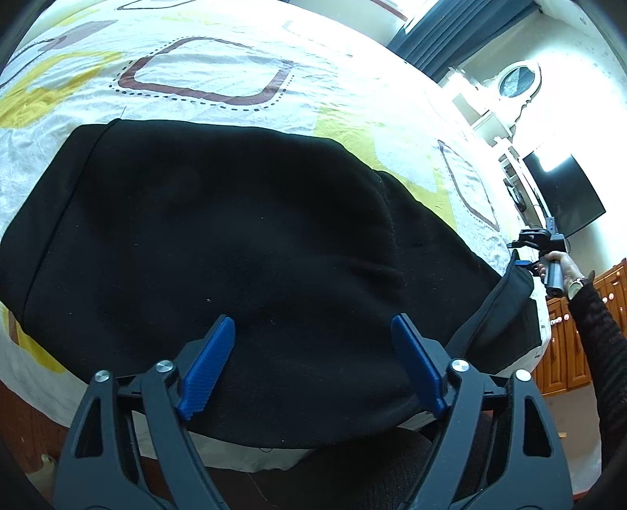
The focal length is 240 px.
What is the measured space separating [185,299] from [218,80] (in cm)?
26.4

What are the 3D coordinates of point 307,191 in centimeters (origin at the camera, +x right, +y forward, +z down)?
(-0.3, 16.2, -4.4)

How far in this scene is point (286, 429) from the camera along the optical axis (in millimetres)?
102

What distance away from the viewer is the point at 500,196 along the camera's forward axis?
622 millimetres

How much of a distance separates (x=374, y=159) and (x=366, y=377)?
0.25m

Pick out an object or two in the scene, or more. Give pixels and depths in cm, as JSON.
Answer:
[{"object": "black pants", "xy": [235, 255], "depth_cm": 13.1}, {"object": "patterned bedsheet", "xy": [204, 67], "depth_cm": 22.4}]

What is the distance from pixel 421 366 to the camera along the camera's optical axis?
74 millimetres

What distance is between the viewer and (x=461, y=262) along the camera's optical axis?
0.26 metres

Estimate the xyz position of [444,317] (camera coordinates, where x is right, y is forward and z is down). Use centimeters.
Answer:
(13.1, 21.0, 6.2)

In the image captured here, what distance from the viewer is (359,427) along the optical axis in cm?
11.6

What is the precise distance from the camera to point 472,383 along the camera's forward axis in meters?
0.06

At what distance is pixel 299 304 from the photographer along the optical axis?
13.7cm

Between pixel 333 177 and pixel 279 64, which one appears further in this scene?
pixel 279 64

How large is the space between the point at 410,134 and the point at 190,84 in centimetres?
38.2

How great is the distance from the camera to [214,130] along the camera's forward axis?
0.14 m

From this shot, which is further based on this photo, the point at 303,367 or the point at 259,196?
the point at 259,196

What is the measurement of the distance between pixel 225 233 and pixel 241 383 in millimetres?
83
